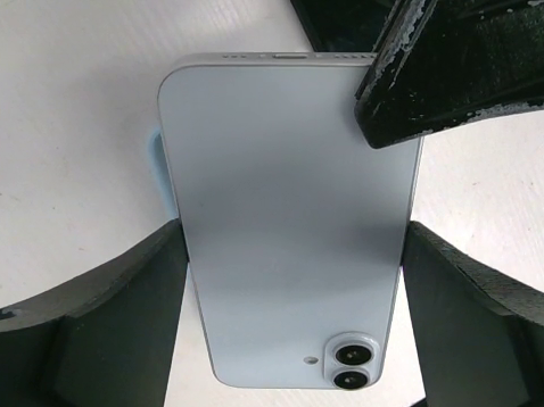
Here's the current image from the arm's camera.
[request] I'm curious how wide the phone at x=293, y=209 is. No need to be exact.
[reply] 3 inches
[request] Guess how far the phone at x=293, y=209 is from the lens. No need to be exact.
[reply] 5 inches
